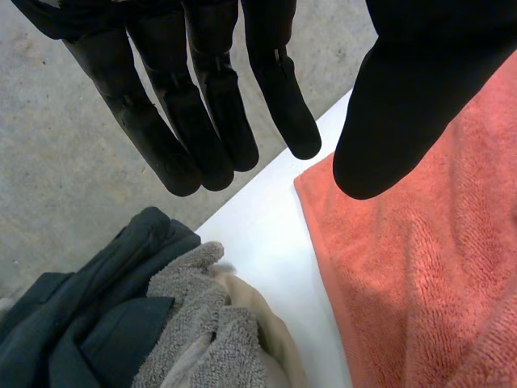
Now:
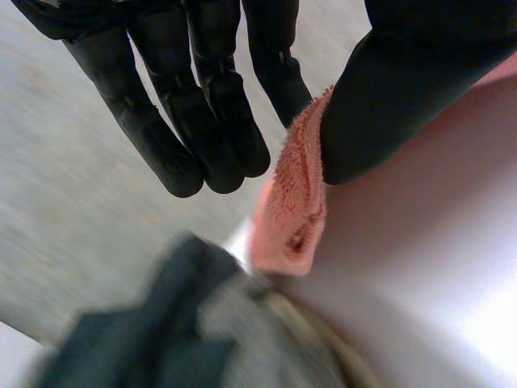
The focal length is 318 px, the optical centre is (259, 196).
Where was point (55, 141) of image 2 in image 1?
[37, 108]
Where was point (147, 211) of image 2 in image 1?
[122, 186]
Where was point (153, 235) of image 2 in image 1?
[125, 210]
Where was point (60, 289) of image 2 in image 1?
[28, 252]
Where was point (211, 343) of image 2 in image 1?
[152, 299]
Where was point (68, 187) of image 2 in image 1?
[46, 154]
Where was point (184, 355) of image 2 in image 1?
[124, 305]
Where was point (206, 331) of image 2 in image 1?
[150, 289]
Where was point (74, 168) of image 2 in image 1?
[54, 136]
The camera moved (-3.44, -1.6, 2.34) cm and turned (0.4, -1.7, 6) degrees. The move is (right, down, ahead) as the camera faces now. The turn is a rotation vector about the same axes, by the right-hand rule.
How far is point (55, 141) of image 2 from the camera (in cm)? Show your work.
In image 1: (37, 108)
Lens distortion: small
With the camera's turn undone = (37, 108) rotated by (-0.4, 1.7, -6) degrees = (43, 135)
Parallax in x = 43 - 55 = -12 px
Pixels from centre = 43 - 259 = -216 px
Depth = (focal length * move right - pixels from centre * move ahead) / parallax = (318 * (-3.44) - (-216) * 2.34) / (-12) = (-1093.92 - (-505.44)) / (-12) = -588.48 / (-12) = 49.0 cm
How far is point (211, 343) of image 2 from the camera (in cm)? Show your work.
In image 1: (152, 299)
Lens distortion: small
With the camera's turn undone = (152, 299) rotated by (-0.4, 1.7, -6) degrees = (173, 311)
Parallax in x = 173 - 211 = -38 px
Pixels from centre = 173 - 259 = -86 px
Depth = (focal length * move right - pixels from centre * move ahead) / parallax = (318 * (-3.44) - (-86) * 2.34) / (-38) = (-1093.92 - (-201.24)) / (-38) = -892.68 / (-38) = 23.5 cm
